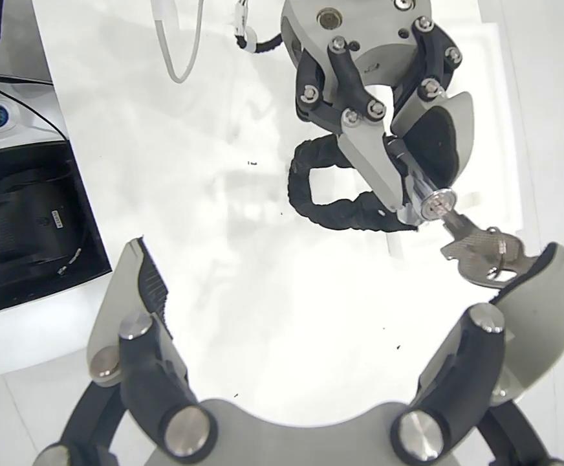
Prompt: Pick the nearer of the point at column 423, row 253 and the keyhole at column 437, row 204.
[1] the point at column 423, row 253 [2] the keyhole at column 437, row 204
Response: 2

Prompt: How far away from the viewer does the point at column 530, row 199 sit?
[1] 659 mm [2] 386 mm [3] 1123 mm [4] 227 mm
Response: 3

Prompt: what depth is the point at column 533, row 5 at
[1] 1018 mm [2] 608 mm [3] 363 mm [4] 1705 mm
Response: 1

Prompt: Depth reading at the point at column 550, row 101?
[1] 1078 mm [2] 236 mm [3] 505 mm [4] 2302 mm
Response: 1

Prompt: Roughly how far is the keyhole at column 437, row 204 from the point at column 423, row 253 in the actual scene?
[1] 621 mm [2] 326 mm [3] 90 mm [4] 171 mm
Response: 2

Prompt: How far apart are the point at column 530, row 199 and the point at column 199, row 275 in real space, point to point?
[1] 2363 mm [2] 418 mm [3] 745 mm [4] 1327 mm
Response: 4

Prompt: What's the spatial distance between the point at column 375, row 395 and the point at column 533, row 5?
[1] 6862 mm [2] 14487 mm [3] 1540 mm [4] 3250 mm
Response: 3

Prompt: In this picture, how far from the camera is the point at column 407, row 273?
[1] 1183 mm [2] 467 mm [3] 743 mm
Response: 2

